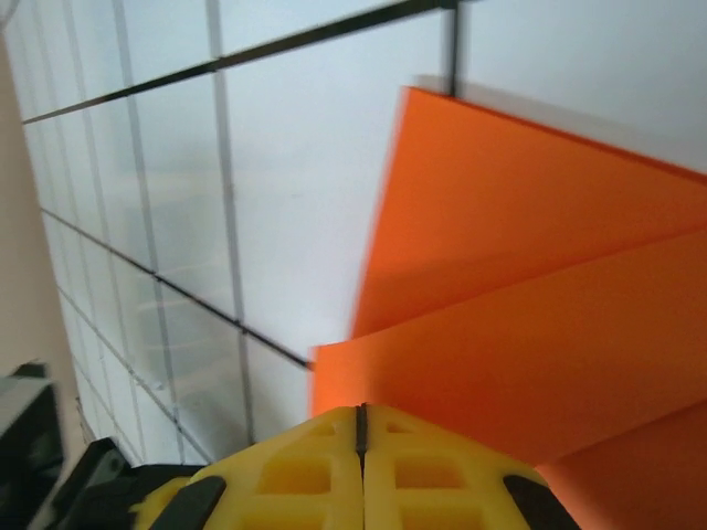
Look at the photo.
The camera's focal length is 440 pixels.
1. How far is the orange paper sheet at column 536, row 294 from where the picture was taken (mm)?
80 mm.
